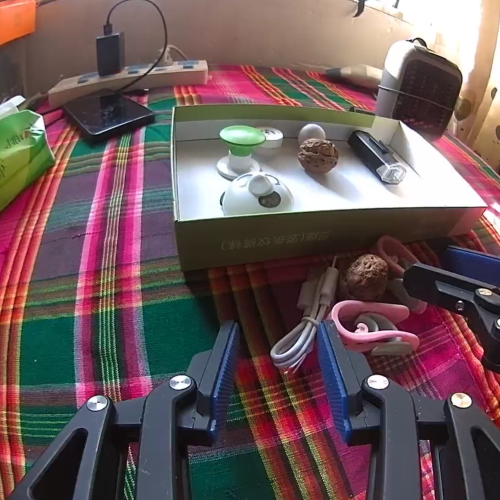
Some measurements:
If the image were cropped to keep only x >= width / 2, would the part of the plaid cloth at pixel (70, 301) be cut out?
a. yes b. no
a

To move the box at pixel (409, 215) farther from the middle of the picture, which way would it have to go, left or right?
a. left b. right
b

